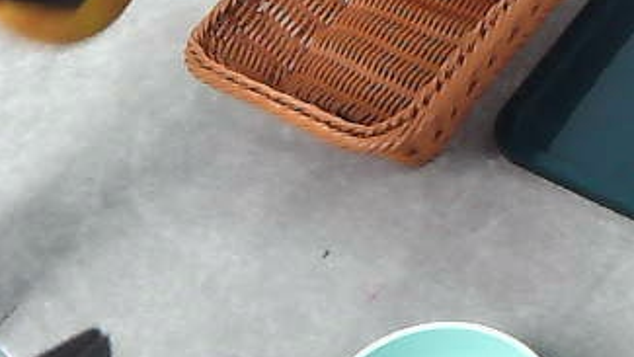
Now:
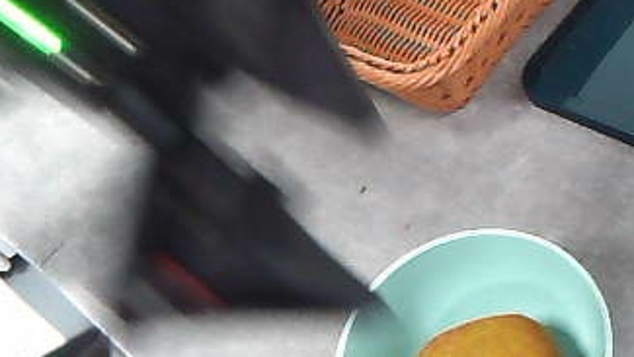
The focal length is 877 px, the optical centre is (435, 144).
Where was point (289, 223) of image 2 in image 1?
moved
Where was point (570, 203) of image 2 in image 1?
[544, 275]
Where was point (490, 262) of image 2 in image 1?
[454, 354]
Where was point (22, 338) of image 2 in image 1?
out of view
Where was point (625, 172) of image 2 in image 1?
[602, 240]
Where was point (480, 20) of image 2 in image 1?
[446, 75]
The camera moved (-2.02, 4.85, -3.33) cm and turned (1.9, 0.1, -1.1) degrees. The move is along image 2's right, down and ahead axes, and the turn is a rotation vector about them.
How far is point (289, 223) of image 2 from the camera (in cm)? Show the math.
Match in image 1: it moved, so can't triangulate
Estimated depth ≈ 26.0 cm
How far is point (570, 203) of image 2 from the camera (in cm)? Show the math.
Match in image 1: (544, 275)
Lens distortion: small
Without the rotation = (544, 275) rotated by (-1.9, -0.1, 1.1) degrees = (540, 307)
Disparity in y = 307 - 203 = 104 px
Pixels from centre = 307 - 144 = 163 px
Depth = (focal length * move down - pixels from centre * move ahead) / disparity = (877 * 4.85 - 163 * (-3.33)) / 104 = (4253.45 - (-542.79)) / 104 = 4796.24 / 104 = 46.1 cm
